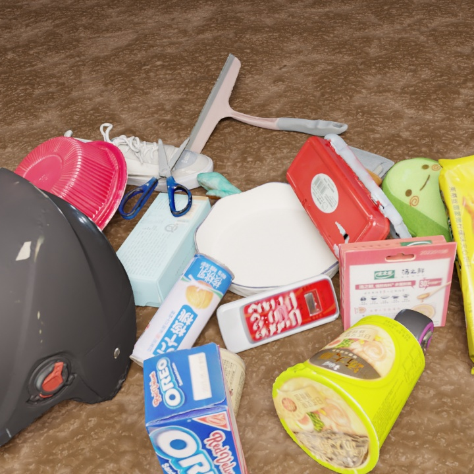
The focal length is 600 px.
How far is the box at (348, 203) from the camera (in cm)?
74.2
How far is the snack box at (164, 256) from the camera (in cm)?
78.1
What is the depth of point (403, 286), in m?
0.625
